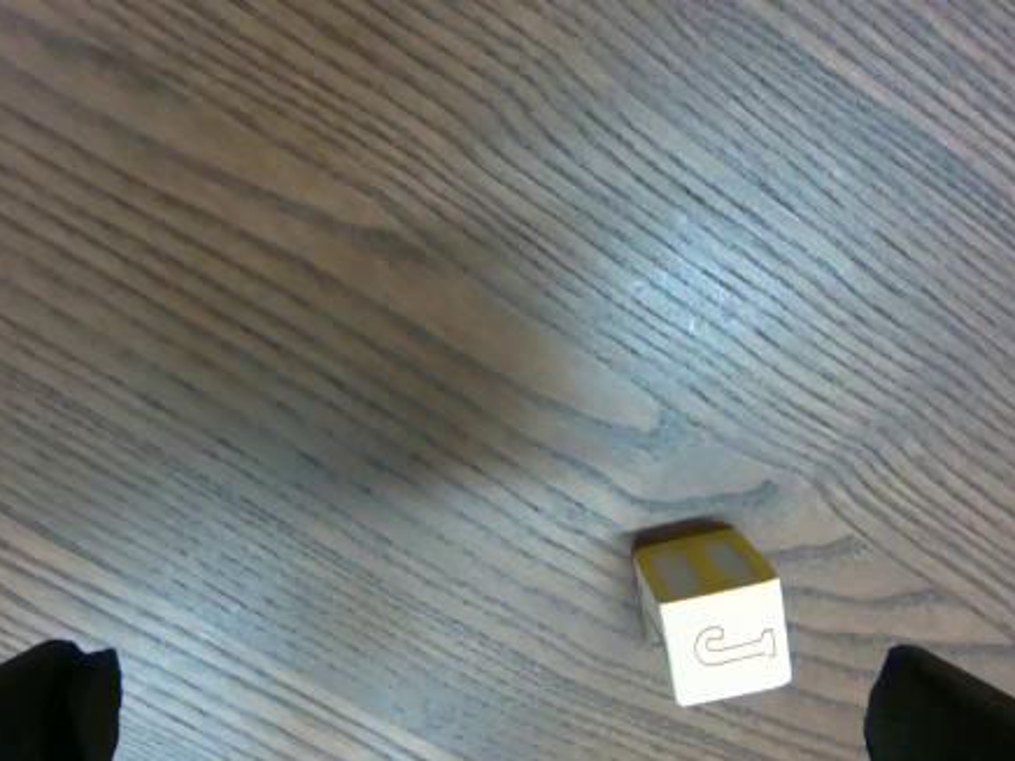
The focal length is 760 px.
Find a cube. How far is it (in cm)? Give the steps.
Location: (708, 582)
Endpoints: (697, 536), (732, 695)
Size in pixels = √((732 − 697)² + (695 − 536)²) = 163 px
Physical size ≈ 4.1 cm
Depth = focal length × physical size / size in pixels = 760 × 4.1 / 163 = 19.1 cm
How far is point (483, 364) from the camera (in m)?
0.194
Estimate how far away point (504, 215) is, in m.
0.184
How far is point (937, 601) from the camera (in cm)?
21.6
